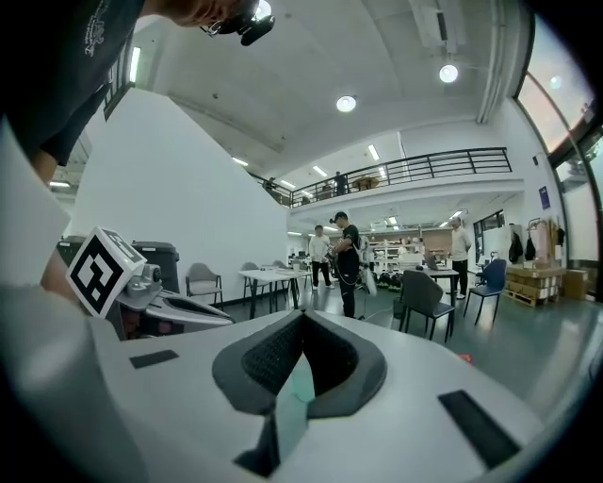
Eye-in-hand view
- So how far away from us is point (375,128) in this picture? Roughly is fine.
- 145 inches.
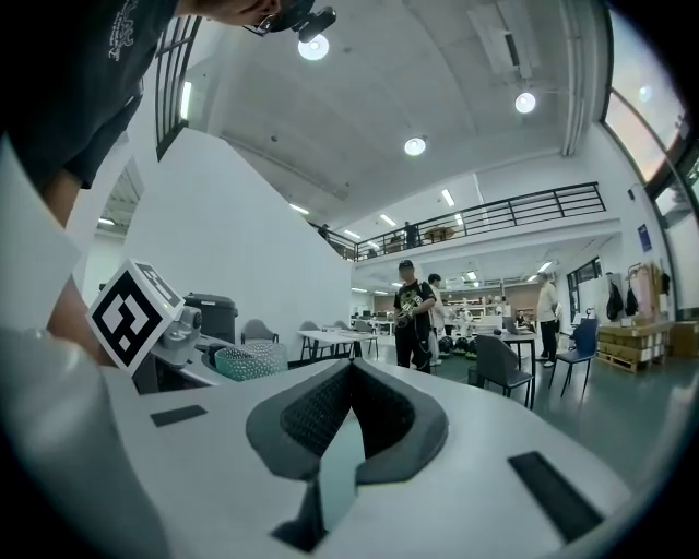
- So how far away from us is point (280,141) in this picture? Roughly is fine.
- 155 inches.
